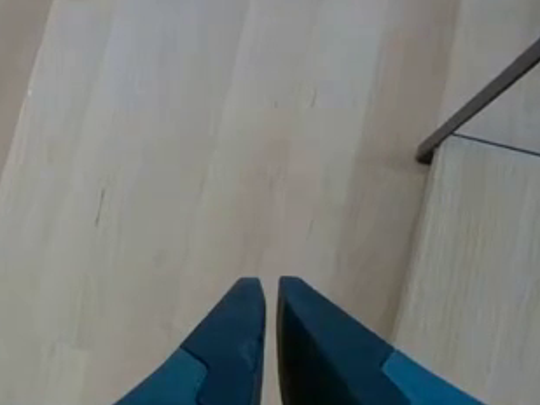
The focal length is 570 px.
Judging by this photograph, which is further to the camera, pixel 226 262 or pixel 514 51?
pixel 514 51

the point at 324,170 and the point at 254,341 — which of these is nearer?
the point at 254,341

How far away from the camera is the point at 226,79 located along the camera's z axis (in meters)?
0.390

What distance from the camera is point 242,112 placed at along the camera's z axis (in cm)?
38.6

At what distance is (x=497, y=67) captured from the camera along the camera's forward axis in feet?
1.292

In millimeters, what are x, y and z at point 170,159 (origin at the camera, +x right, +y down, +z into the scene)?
(-68, -29, 381)

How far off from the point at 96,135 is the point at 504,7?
29.2 cm

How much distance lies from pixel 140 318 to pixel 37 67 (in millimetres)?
192

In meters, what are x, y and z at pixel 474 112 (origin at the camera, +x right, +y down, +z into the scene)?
(0.097, -0.043, 0.282)

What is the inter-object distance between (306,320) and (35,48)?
0.375m

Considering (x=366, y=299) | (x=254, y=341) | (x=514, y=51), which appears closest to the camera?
(x=254, y=341)

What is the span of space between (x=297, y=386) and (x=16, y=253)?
33.3cm

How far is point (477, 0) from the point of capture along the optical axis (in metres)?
0.401

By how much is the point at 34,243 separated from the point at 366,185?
226mm

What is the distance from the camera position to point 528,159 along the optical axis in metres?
0.337

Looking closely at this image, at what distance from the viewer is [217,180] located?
1.244 feet

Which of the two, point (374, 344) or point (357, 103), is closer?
point (374, 344)

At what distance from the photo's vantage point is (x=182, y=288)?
36.8 cm

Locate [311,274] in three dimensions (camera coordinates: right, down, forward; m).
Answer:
(0.026, 0.047, 0.371)

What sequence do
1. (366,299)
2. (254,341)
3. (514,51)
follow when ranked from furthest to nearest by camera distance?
1. (514,51)
2. (366,299)
3. (254,341)

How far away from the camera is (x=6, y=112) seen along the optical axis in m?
0.383

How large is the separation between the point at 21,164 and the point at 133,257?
103mm

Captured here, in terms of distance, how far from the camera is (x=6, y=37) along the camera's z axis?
39.2 cm
